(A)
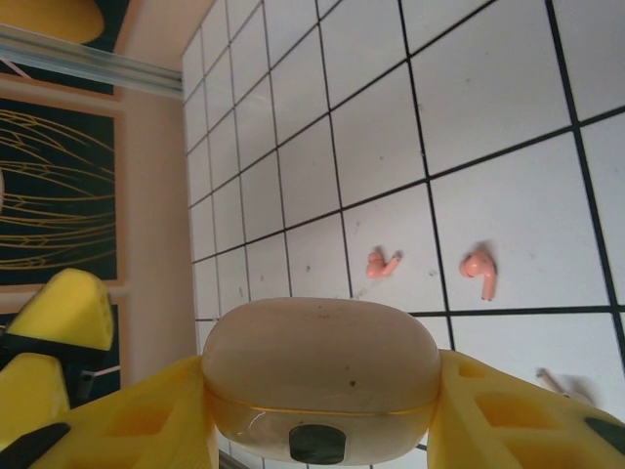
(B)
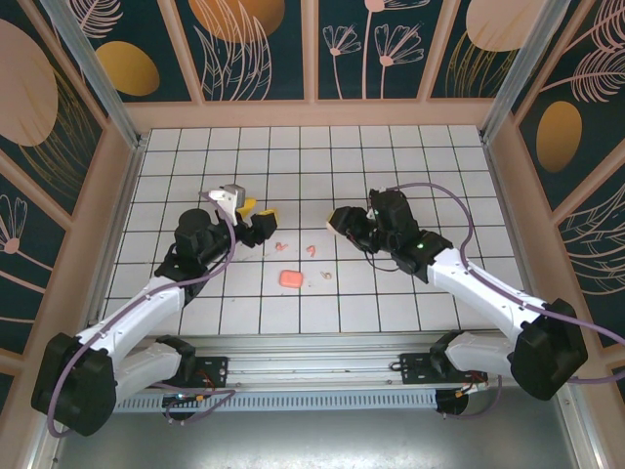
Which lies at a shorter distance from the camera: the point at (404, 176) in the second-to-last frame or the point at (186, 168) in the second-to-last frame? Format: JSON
{"estimate": "point at (404, 176) in the second-to-last frame"}
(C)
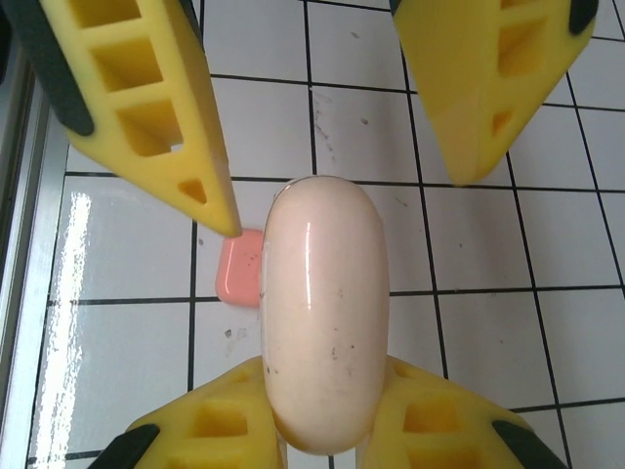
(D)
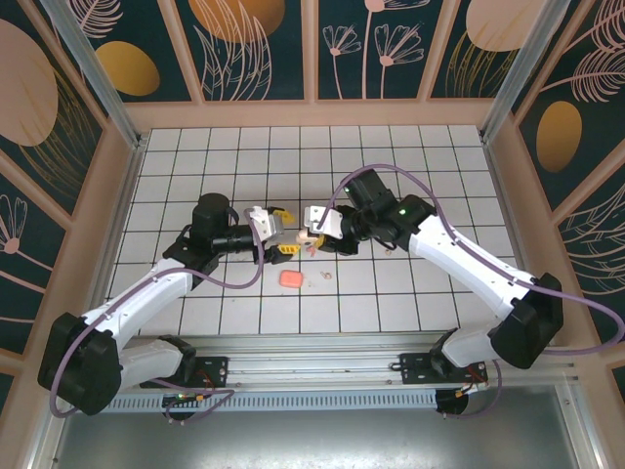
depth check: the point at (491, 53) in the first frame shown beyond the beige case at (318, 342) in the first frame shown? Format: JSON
{"estimate": true}
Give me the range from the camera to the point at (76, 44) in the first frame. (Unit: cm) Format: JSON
{"estimate_cm": 67.9}
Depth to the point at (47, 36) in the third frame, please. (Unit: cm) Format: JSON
{"estimate_cm": 6.8}
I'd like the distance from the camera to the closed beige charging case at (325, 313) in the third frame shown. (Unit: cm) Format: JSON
{"estimate_cm": 6.0}
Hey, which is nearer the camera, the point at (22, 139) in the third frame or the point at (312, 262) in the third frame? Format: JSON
{"estimate": "point at (312, 262) in the third frame"}
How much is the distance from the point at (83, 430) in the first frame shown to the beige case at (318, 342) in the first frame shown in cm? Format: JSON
{"estimate_cm": 4.3}
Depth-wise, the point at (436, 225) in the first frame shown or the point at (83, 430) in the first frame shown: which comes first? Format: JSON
{"estimate": "point at (83, 430) in the first frame shown"}
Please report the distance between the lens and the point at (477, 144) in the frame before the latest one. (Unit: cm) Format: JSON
{"estimate_cm": 8.7}
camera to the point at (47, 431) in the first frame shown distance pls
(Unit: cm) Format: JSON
{"estimate_cm": 6.2}
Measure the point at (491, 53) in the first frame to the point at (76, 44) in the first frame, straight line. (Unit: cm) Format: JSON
{"estimate_cm": 72.3}
